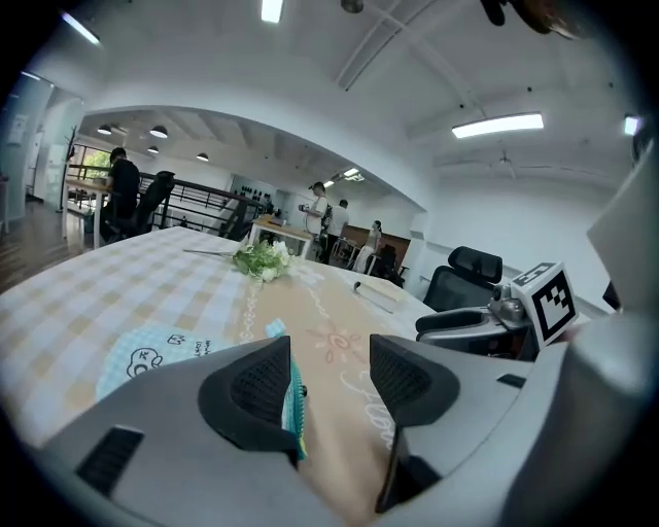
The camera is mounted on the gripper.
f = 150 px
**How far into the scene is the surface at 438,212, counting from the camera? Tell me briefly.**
It's roughly 3.23 m from the lens.

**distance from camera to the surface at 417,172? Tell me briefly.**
It's roughly 2.99 m from the lens.

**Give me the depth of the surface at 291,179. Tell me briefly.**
Maybe 4.73 m.

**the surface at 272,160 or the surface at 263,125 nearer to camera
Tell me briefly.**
Should be the surface at 263,125.

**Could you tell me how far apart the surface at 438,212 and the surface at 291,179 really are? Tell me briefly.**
It's about 4.43 m.

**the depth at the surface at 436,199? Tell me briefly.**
That's 3.35 m.

